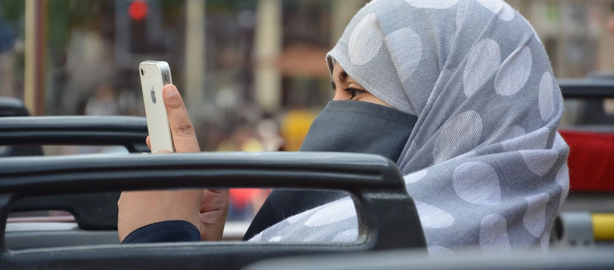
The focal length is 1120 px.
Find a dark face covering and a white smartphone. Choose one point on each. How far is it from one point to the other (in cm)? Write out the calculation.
Dark face covering: at (339, 139), depth: about 134.6 cm
White smartphone: at (156, 103), depth: about 128.0 cm
Gap in the image plane: about 21.6 cm
Depth gap = 134.6 - 128.0 = 6.6 cm
Straight-line distance = sqrt(gap in the image plane^2 + depth gap^2) = sqrt(21.6^2 + 6.6^2) = 22.6 cm
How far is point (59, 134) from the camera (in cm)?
145.3
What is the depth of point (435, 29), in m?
1.34
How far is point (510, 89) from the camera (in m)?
1.30
